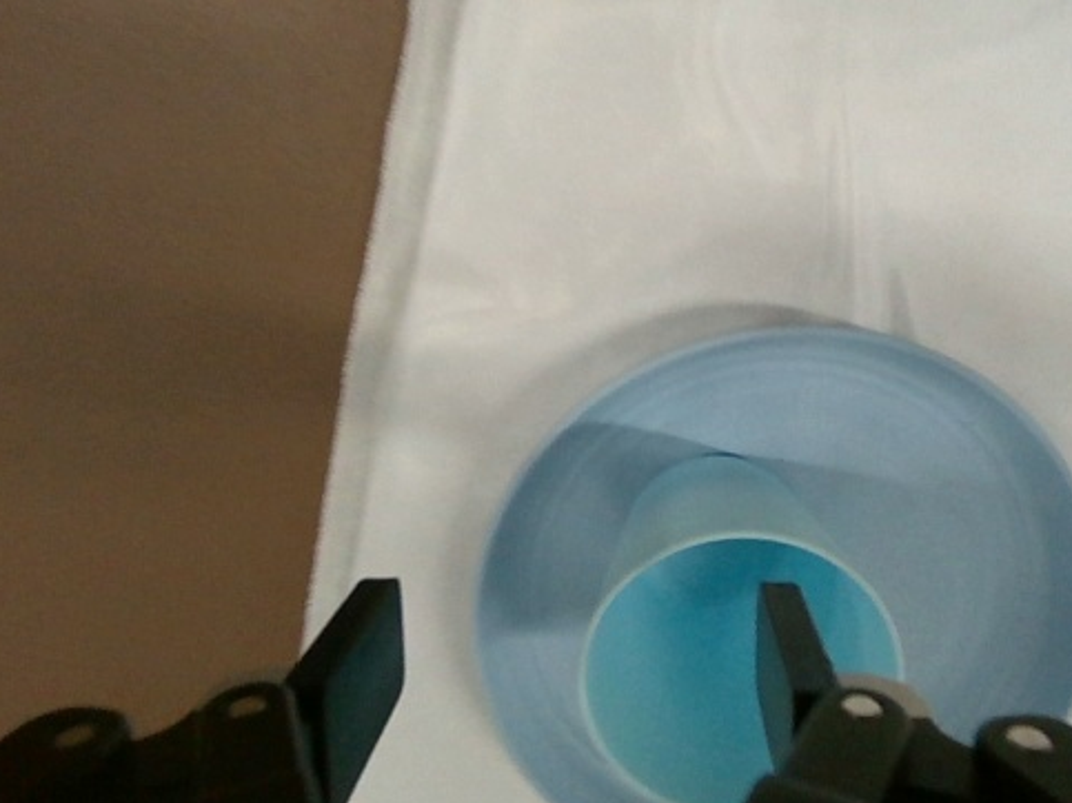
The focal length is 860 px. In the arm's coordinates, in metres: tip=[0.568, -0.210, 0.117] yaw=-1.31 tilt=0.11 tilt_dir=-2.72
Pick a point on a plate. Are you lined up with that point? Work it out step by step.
Plate: at (982, 451)
Where the gripper would land: (591, 455)
Gap right in the image ~ 0.125 m
Gap up in the image ~ -0.002 m
Image right, in the arm's axes = (cos(yaw), sin(yaw)) = (cos(-1.31), sin(-1.31)) = (0.258, -0.966)
Image up, in the arm's axes = (-sin(yaw), cos(yaw)) = (0.966, 0.258)
Move = gap right * image right + gap up * image up = 0.125 * (0.258, -0.966) + (-0.002) * (0.966, 0.258) = (0.030, -0.121) m
Goal = tip + move = (0.568, -0.210) + (0.030, -0.121) = (0.598, -0.331) m
Distance to move = sqrt(0.030**2 + (-0.121)**2) = 0.125 m
Lined up (within 0.02 m)? 0.125 >= 0.02, so no
